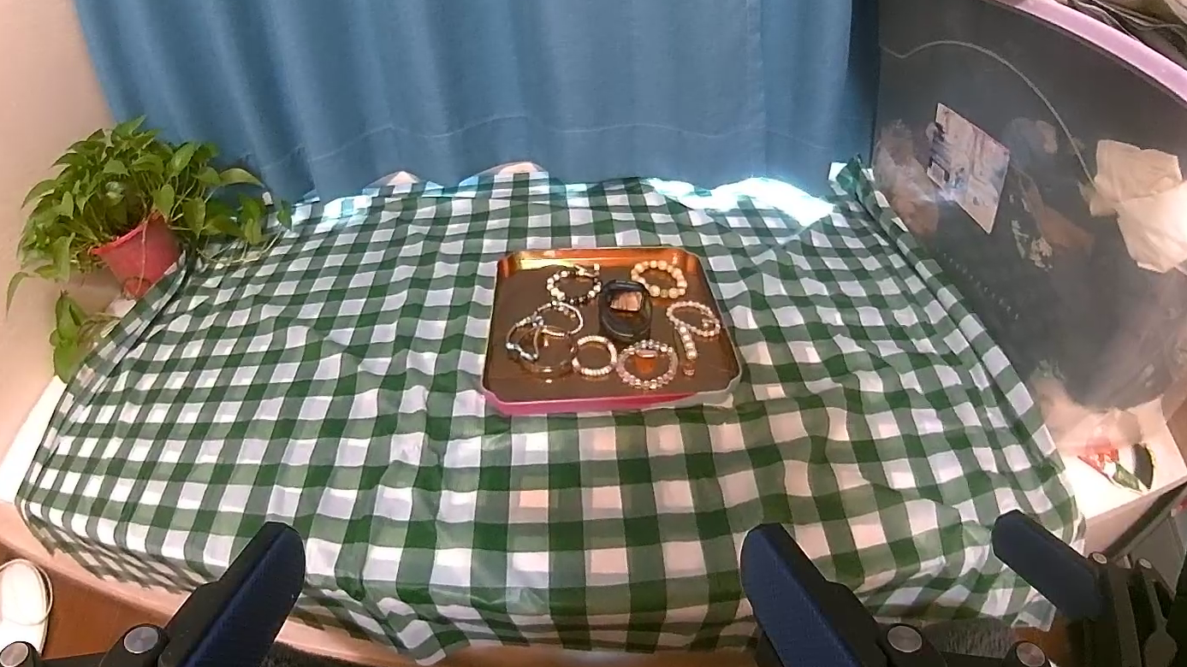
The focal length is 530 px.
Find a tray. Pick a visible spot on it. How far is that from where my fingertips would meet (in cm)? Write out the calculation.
Where the fingertips would meet: at (517, 508), depth ≈ 13.1 cm
Tray: at (519, 392), depth ≈ 51.9 cm
Forward = object depth - fingertip depth = 51.9 - 13.1 = 38.8 cm
Right of the fingertips ≈ 0.1 cm
Down from the fingertips ≈ -1.4 cm
Distance = sqrt(forward^2 + right^2 + down^2) = sqrt(38.8^2 + 0.1^2 + (-1.4)^2) = 38.8 cm
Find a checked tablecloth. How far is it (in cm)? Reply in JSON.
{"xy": [347, 410], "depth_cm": 52.0}
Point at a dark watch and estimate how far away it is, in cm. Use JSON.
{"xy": [625, 310], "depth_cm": 56.2}
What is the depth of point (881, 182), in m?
0.661
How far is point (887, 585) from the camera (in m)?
0.334
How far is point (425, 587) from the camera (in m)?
0.381
